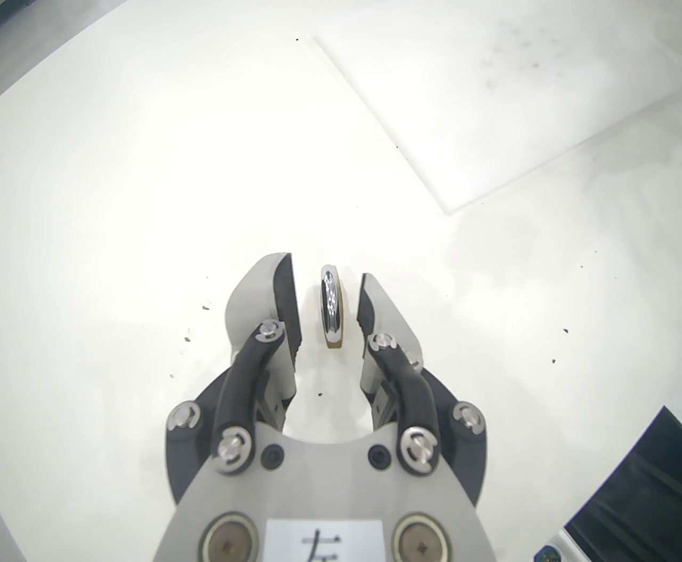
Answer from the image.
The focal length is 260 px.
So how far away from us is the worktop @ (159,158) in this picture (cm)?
19.3
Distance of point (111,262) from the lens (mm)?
180
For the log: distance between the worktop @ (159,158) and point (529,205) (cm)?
28.3
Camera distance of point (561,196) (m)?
0.180
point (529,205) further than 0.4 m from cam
No.
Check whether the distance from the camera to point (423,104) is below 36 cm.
Yes.
